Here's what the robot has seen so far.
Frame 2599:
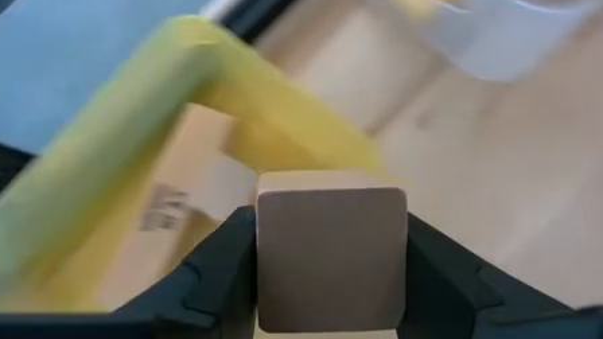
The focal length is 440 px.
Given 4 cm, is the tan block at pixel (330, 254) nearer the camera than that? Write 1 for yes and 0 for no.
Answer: 0
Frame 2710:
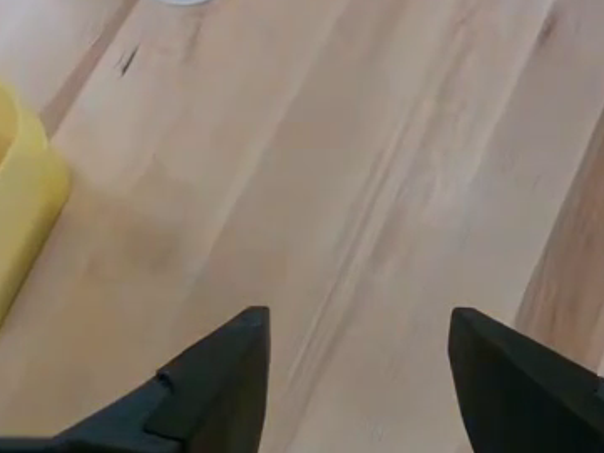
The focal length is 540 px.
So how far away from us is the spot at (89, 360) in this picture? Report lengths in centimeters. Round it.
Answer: The camera is 23 cm from the spot at (89, 360).
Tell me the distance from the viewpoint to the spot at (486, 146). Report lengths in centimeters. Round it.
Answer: Looks like 25 cm.
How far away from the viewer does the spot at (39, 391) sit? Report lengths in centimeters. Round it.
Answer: It's roughly 23 cm from the lens.
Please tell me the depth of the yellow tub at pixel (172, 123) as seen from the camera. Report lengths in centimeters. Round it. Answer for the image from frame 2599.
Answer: I'd estimate 25 cm.
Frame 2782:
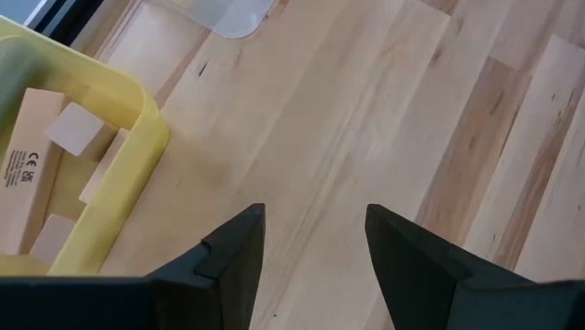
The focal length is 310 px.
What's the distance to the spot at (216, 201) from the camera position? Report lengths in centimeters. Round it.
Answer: Close to 24 cm.
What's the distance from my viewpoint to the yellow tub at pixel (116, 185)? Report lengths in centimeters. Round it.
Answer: It's roughly 19 cm from the lens.
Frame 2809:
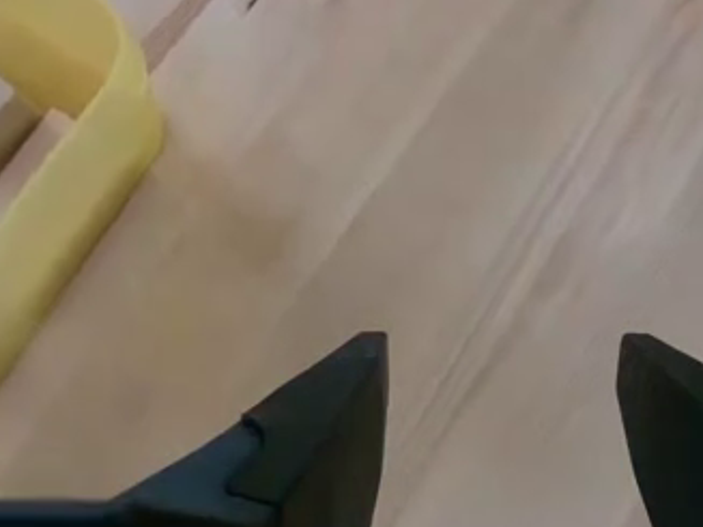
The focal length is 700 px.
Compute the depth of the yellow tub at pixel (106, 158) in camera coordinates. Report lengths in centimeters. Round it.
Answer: The yellow tub at pixel (106, 158) sits about 21 cm away.
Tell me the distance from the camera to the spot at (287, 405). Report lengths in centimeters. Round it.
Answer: The depth is 8 cm.
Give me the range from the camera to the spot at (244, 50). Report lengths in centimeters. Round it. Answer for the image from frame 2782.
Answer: Roughly 26 cm from the viewpoint.
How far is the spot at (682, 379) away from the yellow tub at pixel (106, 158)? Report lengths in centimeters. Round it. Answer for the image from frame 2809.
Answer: That's roughly 18 cm.
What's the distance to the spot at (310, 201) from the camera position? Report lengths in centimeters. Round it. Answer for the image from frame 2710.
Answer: 25 cm, roughly.
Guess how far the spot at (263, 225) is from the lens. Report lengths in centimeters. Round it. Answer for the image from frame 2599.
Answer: The camera is 9 cm from the spot at (263, 225).
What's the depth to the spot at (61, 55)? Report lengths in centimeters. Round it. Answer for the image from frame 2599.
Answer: About 136 cm.
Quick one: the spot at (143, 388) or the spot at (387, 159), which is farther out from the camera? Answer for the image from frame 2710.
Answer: That's the spot at (387, 159).
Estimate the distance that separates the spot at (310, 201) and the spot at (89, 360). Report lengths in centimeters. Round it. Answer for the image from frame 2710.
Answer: They're about 12 cm apart.
